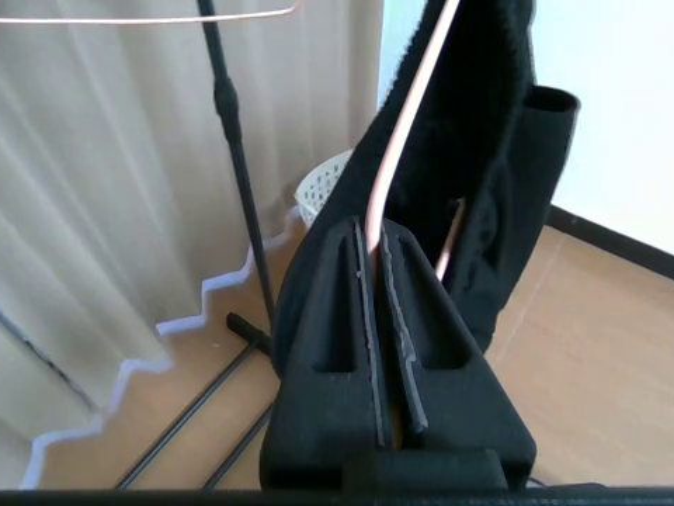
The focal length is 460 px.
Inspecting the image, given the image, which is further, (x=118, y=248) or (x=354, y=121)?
(x=354, y=121)

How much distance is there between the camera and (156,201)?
1.013m

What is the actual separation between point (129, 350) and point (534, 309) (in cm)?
115.6

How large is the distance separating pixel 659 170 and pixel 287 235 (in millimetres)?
1122

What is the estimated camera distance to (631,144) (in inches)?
50.69

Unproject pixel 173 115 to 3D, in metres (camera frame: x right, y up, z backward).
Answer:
(-0.340, 0.285, -0.943)

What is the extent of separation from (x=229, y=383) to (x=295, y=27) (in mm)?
925

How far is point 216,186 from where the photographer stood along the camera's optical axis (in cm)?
114.6

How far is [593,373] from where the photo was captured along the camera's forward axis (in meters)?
1.241

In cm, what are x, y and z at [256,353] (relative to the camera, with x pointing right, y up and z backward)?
(-23.0, -28.7, -130.3)

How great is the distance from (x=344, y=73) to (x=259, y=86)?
0.328m

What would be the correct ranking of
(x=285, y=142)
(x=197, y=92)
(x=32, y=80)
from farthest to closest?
(x=285, y=142) → (x=197, y=92) → (x=32, y=80)

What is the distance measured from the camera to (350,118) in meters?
1.458

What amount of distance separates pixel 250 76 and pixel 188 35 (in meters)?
0.199

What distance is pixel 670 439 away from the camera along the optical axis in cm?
111.4

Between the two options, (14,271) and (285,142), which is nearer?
(14,271)

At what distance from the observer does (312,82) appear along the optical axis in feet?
4.023

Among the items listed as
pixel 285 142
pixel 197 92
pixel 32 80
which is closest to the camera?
pixel 32 80

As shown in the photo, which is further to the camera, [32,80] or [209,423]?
[209,423]

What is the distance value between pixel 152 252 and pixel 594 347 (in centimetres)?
121.9

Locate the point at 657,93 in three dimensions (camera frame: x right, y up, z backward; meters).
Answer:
(0.832, 0.414, -1.169)

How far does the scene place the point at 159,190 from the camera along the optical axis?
1.003 meters

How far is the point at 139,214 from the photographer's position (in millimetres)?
988
